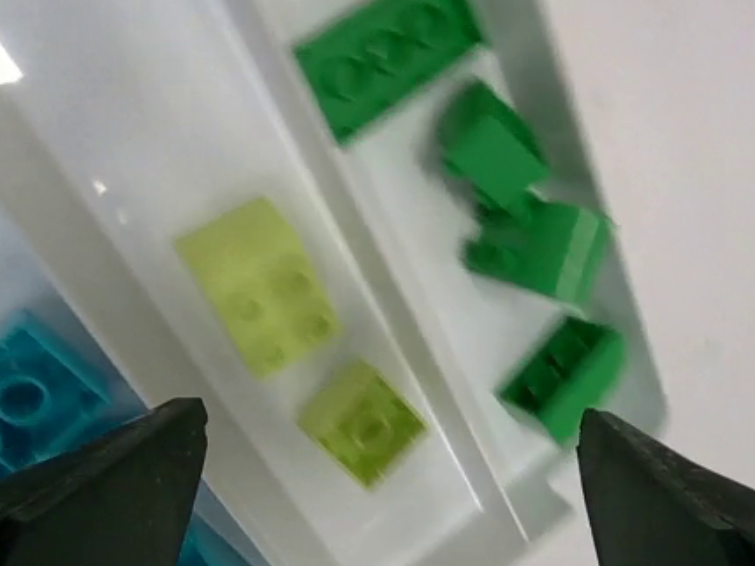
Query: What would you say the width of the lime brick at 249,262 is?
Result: I'd say 3.2 cm.
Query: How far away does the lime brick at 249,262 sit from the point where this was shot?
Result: Looks like 20.3 cm.
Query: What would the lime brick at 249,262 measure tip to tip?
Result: I'd put the lime brick at 249,262 at 4.9 cm.
